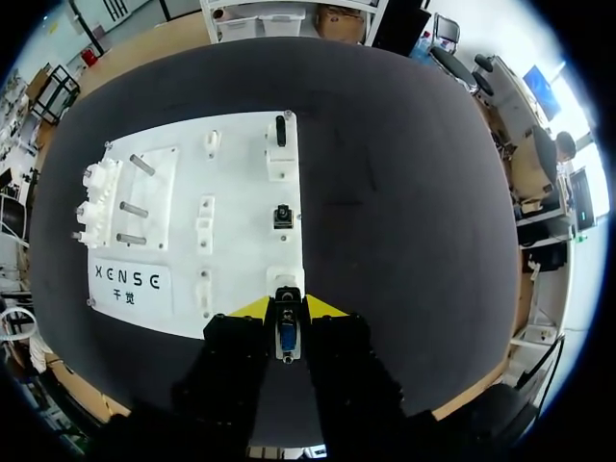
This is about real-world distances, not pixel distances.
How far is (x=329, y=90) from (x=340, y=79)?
38 millimetres

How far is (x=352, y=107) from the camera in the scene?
0.235m

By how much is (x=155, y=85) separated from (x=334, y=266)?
1.336ft

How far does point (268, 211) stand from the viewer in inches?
7.70

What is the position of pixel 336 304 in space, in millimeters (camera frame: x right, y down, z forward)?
(40, 80, 192)

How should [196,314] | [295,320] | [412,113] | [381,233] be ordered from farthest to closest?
[412,113] > [381,233] > [196,314] > [295,320]

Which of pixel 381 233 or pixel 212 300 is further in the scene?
pixel 381 233

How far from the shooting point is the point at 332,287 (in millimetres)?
195

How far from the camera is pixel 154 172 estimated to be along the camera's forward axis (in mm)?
187

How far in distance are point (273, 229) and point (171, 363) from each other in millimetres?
204

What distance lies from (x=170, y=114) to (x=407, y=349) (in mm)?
444

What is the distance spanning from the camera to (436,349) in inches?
7.38

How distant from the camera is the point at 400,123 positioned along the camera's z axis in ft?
0.776

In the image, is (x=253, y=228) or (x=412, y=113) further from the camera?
(x=412, y=113)

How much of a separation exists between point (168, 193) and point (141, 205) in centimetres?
4.1

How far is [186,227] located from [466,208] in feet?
1.200

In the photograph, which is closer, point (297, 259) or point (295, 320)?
point (295, 320)

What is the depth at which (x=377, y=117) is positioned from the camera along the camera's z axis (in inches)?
9.24

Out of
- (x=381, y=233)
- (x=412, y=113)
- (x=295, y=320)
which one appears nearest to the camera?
(x=295, y=320)

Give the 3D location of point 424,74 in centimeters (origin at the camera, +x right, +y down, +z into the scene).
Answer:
(26.7, -31.4, 27.2)

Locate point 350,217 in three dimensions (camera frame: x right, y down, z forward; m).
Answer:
(0.056, -0.008, 0.208)

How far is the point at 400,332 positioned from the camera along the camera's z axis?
190 millimetres

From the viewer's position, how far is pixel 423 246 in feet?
0.684
